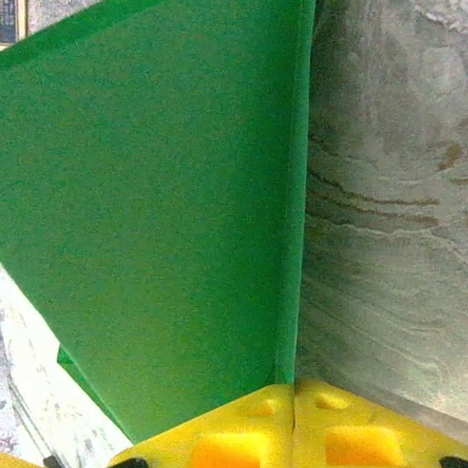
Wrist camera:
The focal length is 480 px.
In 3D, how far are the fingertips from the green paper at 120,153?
5.7 cm
